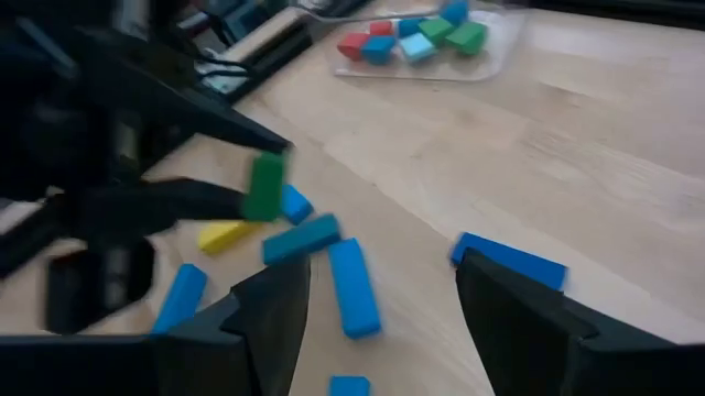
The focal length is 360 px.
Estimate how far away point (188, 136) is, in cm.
51.3
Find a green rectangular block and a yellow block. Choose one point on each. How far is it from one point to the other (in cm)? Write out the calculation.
Green rectangular block: at (466, 39), depth ≈ 39.1 cm
Yellow block: at (221, 232), depth ≈ 35.1 cm
Gap in the image plane ≈ 33.0 cm
Depth gap = 39.1 - 35.1 = 4.0 cm
Distance = √(gap in the image plane² + depth gap²) = √(33.0² + 4.0²) = 33.2 cm
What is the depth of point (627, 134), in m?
0.282
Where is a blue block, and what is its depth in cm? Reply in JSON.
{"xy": [534, 267], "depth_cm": 23.0}
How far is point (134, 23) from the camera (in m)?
0.156
